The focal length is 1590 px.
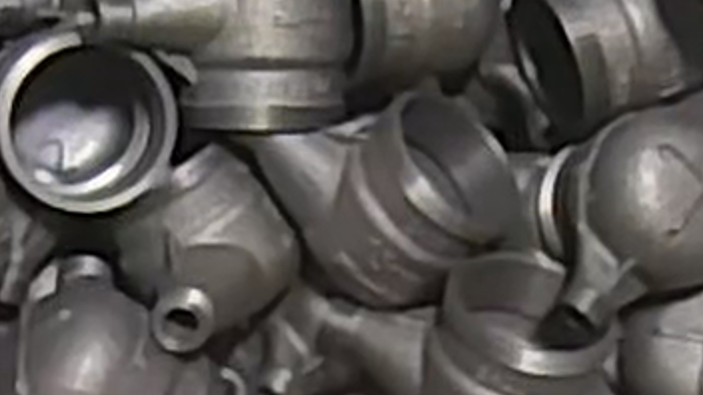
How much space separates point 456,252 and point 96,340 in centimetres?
16.2

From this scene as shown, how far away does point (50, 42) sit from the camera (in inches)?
27.23

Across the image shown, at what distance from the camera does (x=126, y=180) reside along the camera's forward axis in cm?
70.7

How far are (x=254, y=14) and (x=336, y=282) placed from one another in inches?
5.15

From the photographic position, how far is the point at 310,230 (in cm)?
71.8

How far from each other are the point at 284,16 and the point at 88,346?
16.2 centimetres

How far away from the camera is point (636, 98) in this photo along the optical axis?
712mm

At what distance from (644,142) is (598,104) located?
0.113 feet

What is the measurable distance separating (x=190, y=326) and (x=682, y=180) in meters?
0.22

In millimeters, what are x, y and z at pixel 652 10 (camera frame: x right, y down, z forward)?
(134, -83, 701)

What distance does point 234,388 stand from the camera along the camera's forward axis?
0.74 meters

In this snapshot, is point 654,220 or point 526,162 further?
point 526,162

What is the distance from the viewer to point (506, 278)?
0.71m

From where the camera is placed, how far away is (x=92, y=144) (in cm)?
76.3

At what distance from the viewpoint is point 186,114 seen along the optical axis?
706 millimetres

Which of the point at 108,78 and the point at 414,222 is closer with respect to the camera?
the point at 414,222

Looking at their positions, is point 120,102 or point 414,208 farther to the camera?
point 120,102

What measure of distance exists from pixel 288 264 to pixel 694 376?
192mm

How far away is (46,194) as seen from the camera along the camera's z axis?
69.8cm

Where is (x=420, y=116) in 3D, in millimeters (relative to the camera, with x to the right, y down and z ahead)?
(32, -38, 741)

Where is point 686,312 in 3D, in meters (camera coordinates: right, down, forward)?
(0.154, 0.053, 0.726)
